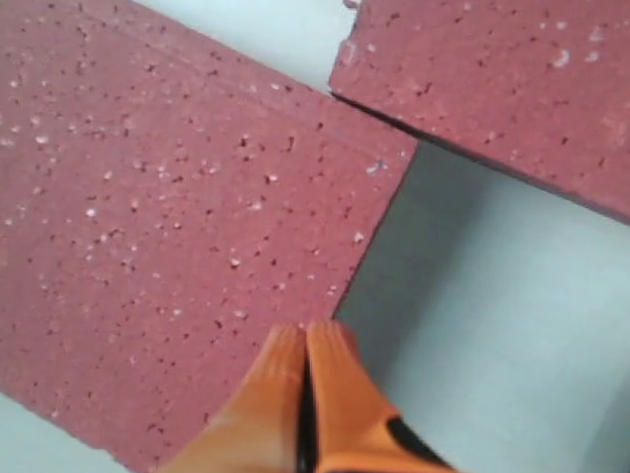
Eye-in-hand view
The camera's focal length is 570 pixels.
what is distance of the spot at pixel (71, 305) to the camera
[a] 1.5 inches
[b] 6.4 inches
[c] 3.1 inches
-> [b]
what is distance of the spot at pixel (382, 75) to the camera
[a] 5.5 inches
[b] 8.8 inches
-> [a]
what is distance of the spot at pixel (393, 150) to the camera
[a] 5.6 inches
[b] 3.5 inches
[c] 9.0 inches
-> [a]
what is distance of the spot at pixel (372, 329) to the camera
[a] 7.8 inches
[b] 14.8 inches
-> [a]
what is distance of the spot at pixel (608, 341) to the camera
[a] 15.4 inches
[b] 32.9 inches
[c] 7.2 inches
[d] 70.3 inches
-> [c]
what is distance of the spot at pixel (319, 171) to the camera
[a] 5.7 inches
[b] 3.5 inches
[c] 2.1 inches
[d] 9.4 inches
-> [a]
